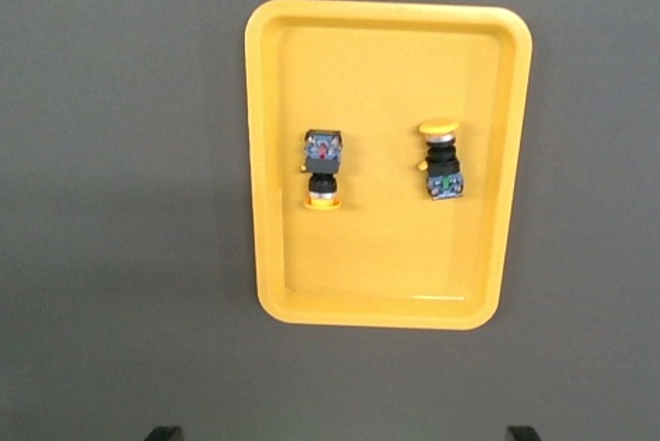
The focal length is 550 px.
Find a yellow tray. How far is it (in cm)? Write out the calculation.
Location: (361, 70)
Edge pixels: (377, 326), (389, 3)
Apparent size = √((389 − 377)² + (326 − 3)²) = 323 px
Real size ≈ 33.2 cm
Distance from the camera = focal length × real size / apparent size = 550 × 33.2 / 323 = 56.5 cm
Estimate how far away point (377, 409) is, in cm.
69.2
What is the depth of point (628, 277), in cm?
61.7
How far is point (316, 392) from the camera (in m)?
0.685
